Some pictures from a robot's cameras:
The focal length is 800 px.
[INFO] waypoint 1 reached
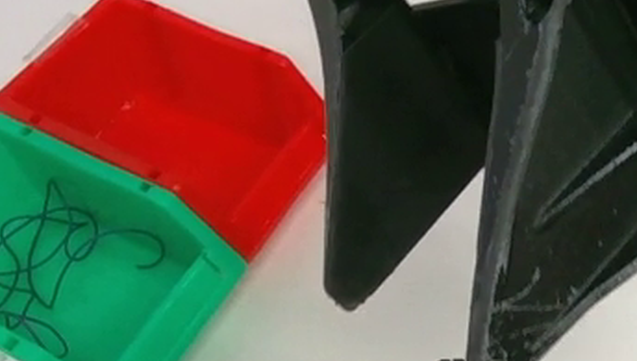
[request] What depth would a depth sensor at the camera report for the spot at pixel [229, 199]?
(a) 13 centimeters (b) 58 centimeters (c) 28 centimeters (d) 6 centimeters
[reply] b
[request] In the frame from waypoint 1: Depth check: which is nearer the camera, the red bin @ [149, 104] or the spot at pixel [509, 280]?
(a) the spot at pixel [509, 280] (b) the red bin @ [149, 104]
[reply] a
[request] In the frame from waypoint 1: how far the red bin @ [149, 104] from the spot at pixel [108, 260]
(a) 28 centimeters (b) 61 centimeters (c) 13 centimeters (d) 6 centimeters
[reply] c
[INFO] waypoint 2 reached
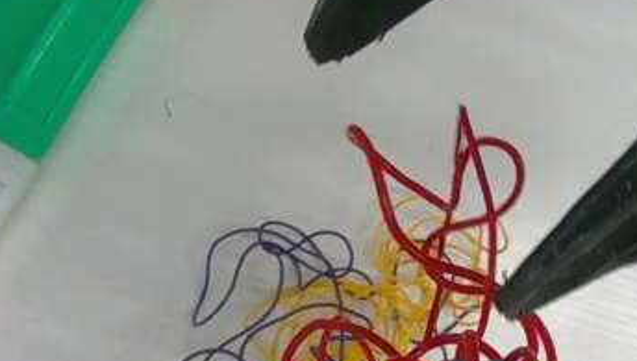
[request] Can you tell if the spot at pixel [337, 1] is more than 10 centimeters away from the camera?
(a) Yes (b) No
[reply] a
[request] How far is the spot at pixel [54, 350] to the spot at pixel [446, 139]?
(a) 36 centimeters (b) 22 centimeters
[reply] b
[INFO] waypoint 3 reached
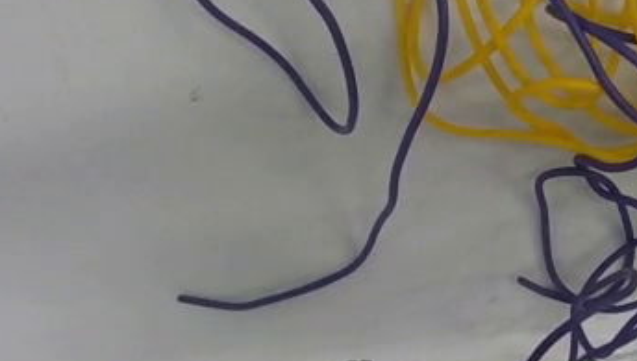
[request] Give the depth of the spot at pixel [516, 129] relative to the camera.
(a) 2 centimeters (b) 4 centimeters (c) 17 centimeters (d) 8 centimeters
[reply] c
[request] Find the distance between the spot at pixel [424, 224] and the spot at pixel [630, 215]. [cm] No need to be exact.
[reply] 5 centimeters
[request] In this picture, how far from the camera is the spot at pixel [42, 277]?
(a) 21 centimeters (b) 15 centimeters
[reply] a
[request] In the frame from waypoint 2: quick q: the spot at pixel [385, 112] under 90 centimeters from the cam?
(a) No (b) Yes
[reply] b
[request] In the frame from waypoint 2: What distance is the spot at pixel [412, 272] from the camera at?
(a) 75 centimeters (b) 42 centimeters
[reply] b
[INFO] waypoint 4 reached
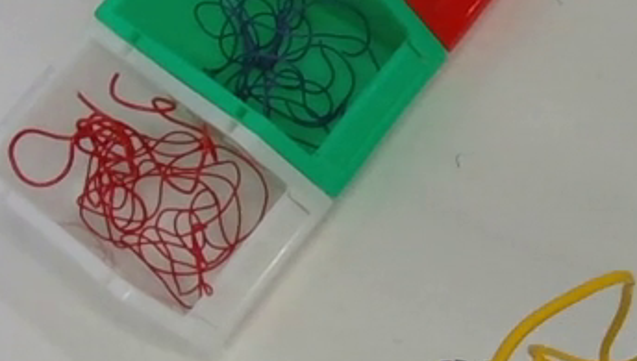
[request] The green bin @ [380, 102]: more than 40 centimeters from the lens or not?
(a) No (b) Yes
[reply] b
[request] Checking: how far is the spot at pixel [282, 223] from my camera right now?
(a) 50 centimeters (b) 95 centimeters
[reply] a
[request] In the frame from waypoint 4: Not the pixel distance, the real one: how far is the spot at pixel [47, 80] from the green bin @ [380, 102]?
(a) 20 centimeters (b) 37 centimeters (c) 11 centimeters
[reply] a
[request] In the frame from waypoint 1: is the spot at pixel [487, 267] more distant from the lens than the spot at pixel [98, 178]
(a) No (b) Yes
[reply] a
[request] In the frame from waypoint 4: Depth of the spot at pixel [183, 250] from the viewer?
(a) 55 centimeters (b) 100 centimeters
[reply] a
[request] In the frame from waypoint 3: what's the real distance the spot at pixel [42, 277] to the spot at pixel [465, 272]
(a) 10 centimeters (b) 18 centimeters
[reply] a
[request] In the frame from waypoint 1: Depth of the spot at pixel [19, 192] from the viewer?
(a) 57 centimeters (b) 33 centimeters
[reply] a
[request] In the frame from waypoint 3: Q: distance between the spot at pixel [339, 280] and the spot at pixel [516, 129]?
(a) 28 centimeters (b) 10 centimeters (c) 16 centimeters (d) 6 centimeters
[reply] d
